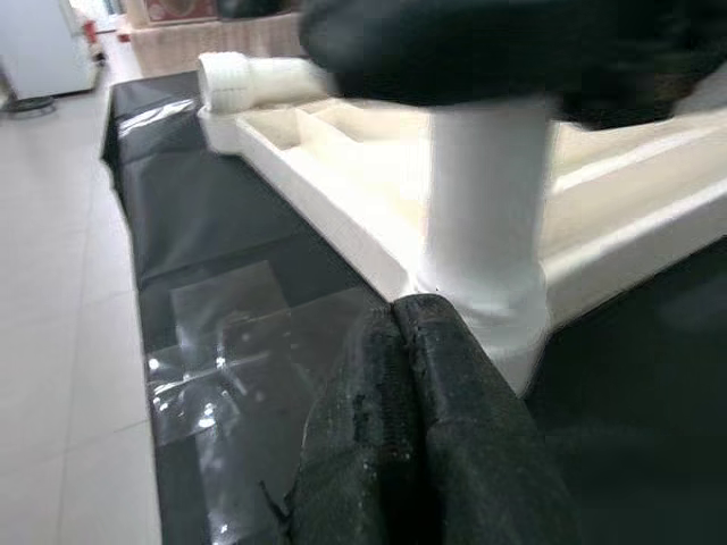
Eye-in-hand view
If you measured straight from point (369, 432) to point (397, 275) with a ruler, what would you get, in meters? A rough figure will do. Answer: Around 0.16 meters
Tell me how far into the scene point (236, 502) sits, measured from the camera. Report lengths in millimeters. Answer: Around 158 millimeters
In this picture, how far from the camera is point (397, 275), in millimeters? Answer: Around 219 millimeters
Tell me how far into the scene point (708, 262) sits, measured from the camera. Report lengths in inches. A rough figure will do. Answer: Around 10 inches
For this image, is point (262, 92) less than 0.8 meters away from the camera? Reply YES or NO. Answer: YES
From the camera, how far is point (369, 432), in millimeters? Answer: Around 60 millimeters
